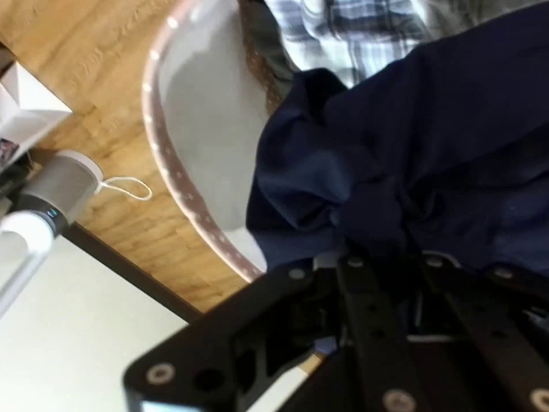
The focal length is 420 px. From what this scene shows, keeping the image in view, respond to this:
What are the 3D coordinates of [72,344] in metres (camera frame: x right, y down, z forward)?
(-0.882, 0.608, 1.888)

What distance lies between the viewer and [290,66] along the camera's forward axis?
1.499ft

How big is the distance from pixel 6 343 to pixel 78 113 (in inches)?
37.80

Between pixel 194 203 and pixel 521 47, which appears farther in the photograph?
pixel 194 203

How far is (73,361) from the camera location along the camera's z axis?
1.875m

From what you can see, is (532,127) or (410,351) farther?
(532,127)

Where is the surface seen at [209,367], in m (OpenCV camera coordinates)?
(-0.014, 0.033, 0.088)

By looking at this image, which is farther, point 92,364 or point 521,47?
point 92,364

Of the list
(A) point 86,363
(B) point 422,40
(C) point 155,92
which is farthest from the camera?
(A) point 86,363

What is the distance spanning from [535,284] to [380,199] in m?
0.052

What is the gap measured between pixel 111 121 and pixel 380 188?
156.3cm

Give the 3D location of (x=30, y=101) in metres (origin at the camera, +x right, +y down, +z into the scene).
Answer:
(-0.800, -0.343, 1.425)

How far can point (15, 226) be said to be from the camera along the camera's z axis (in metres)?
1.480

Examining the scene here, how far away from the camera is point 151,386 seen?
0.270ft

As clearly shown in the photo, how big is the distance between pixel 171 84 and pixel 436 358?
0.276 m

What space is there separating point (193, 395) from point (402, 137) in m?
0.113

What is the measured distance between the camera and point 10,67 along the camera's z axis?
141.3 cm

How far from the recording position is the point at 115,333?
2.030 metres

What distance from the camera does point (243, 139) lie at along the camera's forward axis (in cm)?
44.1

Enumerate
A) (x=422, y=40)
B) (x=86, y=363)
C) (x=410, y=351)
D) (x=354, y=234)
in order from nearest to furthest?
(x=410, y=351), (x=354, y=234), (x=422, y=40), (x=86, y=363)

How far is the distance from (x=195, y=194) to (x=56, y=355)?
71.18 inches

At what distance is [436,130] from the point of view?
0.154 metres

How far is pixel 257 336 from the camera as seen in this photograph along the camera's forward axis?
4.00 inches
